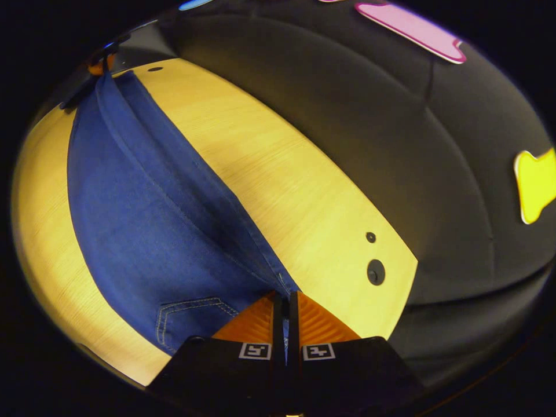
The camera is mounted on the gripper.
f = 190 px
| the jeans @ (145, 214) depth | 6.8 in. |
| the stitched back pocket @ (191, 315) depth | 5.5 in. |
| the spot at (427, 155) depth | 8.0 in. |
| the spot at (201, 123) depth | 11.0 in. |
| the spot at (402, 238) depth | 14.2 in. |
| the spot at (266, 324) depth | 3.4 in. |
